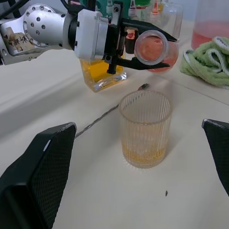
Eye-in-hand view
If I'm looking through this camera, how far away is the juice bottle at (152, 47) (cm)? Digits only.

23.7

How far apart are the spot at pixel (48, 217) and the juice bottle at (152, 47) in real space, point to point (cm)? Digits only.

22.1

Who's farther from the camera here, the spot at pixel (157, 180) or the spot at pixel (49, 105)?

spot at pixel (49, 105)

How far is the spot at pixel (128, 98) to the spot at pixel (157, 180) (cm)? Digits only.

12.0

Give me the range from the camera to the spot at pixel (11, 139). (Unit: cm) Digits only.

33.2

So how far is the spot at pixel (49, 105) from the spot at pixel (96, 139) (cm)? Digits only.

14.5

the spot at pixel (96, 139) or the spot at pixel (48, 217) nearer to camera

spot at pixel (48, 217)

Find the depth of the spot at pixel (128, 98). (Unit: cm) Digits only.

25.4

